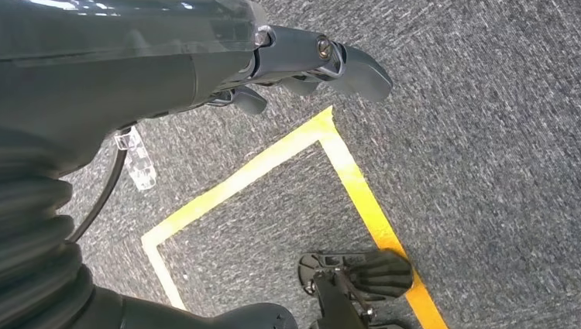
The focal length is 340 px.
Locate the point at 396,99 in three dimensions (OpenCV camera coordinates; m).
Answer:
(0.169, -0.104, 0.533)

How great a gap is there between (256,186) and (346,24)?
1.087 ft

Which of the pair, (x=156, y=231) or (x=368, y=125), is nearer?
(x=368, y=125)

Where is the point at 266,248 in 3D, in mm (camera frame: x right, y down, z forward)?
(-46, 165, 661)

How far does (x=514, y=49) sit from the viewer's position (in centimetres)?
46.2

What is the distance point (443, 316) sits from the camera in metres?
0.535

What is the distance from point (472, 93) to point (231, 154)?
437 mm

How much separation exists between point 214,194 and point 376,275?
1.172 feet

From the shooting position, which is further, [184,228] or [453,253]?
[184,228]

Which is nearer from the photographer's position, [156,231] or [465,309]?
[465,309]

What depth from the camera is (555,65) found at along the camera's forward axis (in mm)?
445

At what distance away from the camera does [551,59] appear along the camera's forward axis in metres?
0.446

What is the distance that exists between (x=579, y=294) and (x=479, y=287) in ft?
0.419

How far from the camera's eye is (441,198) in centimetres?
51.9

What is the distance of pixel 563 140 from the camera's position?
44.8cm

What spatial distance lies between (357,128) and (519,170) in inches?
9.73

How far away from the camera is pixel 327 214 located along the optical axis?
602mm

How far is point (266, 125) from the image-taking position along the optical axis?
0.634 m

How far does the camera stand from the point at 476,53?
0.482m

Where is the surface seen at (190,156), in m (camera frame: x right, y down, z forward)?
(-0.211, -0.016, 0.714)

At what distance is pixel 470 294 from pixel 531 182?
0.196 metres
